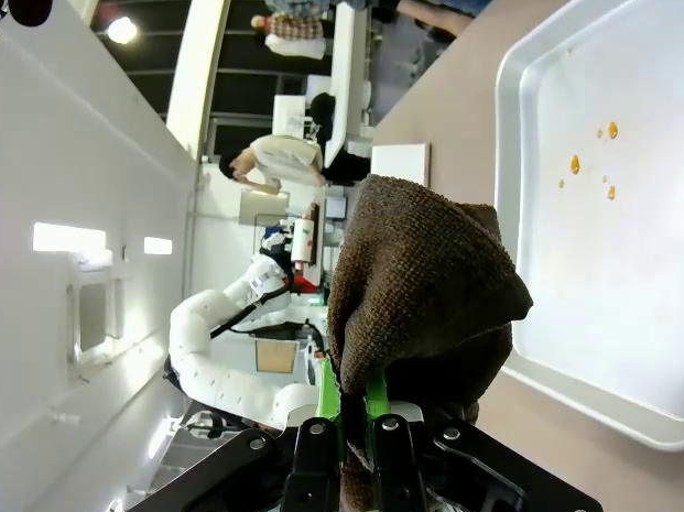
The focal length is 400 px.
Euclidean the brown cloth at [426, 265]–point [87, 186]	10.6 ft.
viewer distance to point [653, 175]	0.8 ft.
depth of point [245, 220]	19.5 ft.
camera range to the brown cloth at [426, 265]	0.4 ft.
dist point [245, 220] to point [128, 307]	8.8 ft.
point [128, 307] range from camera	11.6 ft.
